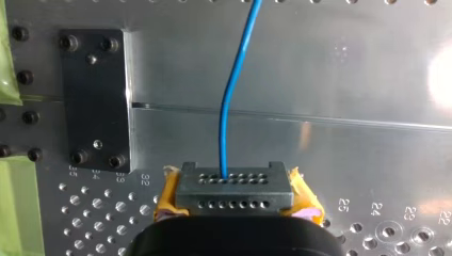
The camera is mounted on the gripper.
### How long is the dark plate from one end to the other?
9.7 centimetres

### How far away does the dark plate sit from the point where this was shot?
22.5 centimetres

